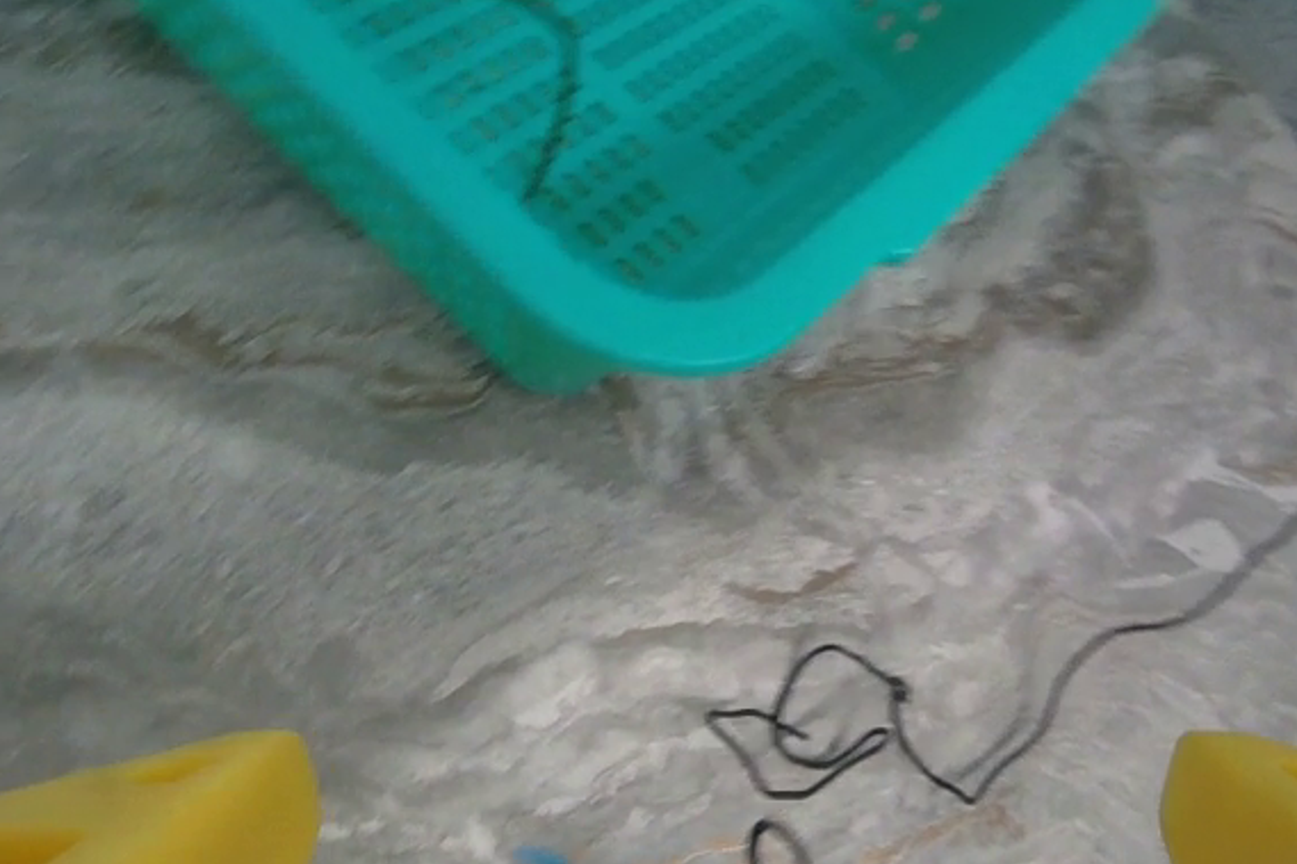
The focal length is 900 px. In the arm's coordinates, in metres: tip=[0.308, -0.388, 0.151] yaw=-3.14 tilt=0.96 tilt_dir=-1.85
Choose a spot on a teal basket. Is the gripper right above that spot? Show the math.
Teal basket: at (812, 69)
Where the gripper would land: (530, 836)
Error right in the image ≈ 0.074 m
Error up in the image ≈ 0.258 m
Image right, in the arm's axes = (cos(yaw), sin(yaw)) = (cos(-3.14), sin(-3.14)) = (-1.000, -0.002)
Image up, in the arm's axes = (-sin(yaw), cos(yaw)) = (0.002, -1.000)
Move = error right · image right + error up · image up = 0.074 · (-1.000, -0.002) + 0.258 · (0.002, -1.000) = (-0.073, -0.258) m
Goal = tip + move = (0.308, -0.388) + (-0.073, -0.258) = (0.235, -0.646) m
Distance to move = √((-0.073)² + (-0.258)²) = 0.268 m
Lined up (within 0.02 m)? 0.268 ≥ 0.02, so no
